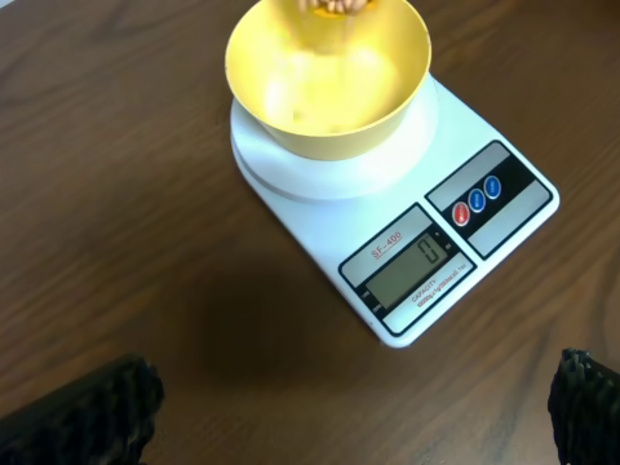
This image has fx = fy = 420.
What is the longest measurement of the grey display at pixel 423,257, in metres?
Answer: Roughly 0.050 m at its longest.
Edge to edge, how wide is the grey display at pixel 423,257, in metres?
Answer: The grey display at pixel 423,257: about 0.020 m.
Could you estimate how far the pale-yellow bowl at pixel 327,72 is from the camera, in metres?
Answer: It's 0.288 m away.
